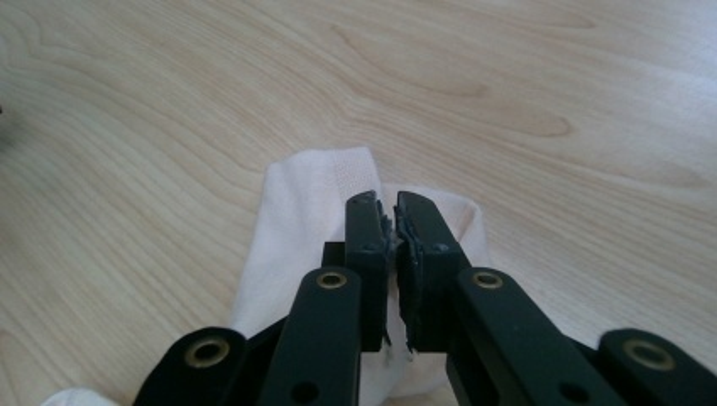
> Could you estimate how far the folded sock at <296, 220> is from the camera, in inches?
5.6 inches
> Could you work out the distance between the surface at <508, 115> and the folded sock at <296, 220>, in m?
0.106 metres
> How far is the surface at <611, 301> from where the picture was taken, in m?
0.128 metres
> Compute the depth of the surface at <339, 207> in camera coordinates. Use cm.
13.7 centimetres
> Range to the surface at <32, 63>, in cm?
25.2 centimetres
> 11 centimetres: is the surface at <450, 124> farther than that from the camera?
yes
